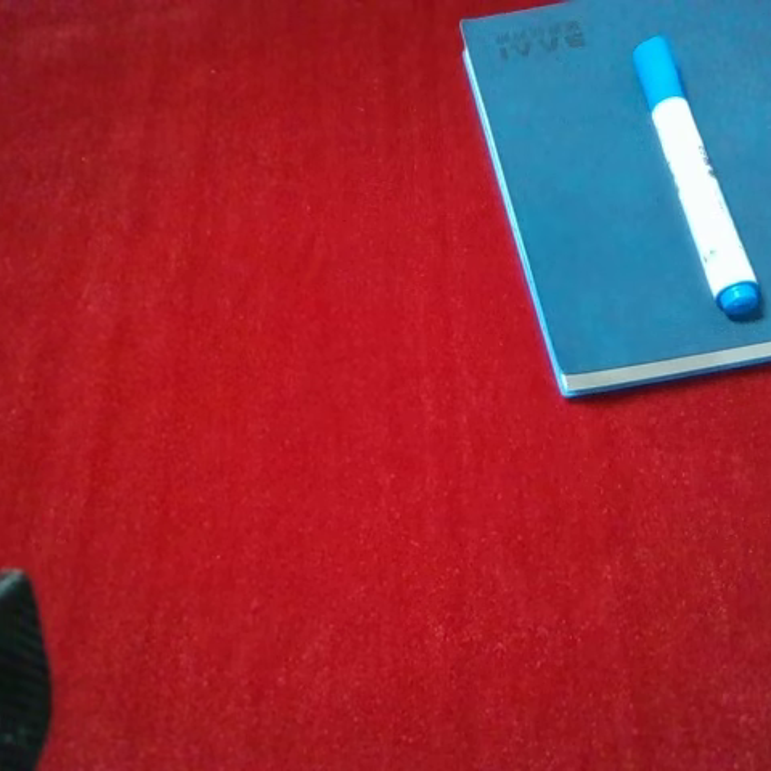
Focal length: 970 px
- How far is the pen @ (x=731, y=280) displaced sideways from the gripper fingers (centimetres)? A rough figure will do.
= right 12
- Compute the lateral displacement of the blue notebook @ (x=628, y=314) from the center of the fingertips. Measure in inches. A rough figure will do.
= right 3
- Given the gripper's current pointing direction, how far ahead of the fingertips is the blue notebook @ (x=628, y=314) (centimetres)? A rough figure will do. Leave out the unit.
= 27
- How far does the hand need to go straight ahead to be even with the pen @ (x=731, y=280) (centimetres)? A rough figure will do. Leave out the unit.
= 26
